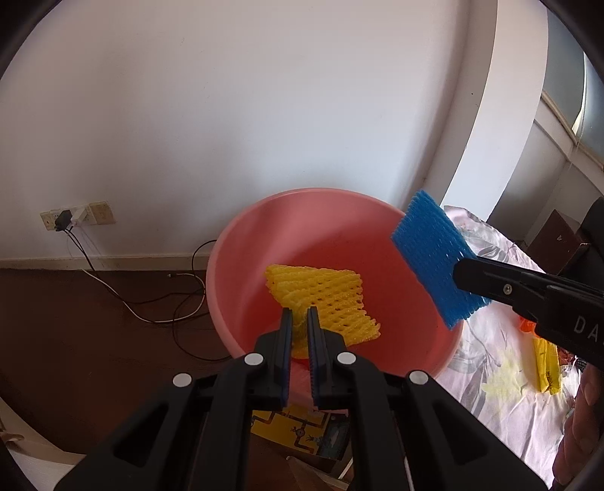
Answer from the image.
- Out of the surface at [254, 211] and the surface at [385, 106], which is closer in?
(A) the surface at [385, 106] (B) the surface at [254, 211]
- (B) the surface at [254, 211]
- Out of the surface at [457, 211] and the surface at [252, 114], which is closer in?
(A) the surface at [457, 211] (B) the surface at [252, 114]
- (A) the surface at [457, 211]
- Out of the surface at [431, 331] and the surface at [470, 233], which is closer in?
(A) the surface at [470, 233] (B) the surface at [431, 331]
- (B) the surface at [431, 331]
- Compute the depth of the surface at [397, 382] in camera coordinates.
(A) 70 millimetres (B) 32 millimetres
- (A) 70 millimetres
- What's the length of the vector from the surface at [254, 211] to the surface at [431, 331]?
(A) 586 millimetres (B) 206 millimetres (C) 122 millimetres (D) 347 millimetres
- (B) 206 millimetres
- Roughly how far is the surface at [457, 211] from the surface at [385, 106] in the actual scene?
(A) 1036 millimetres (B) 1853 millimetres (C) 579 millimetres (D) 324 millimetres
- (D) 324 millimetres
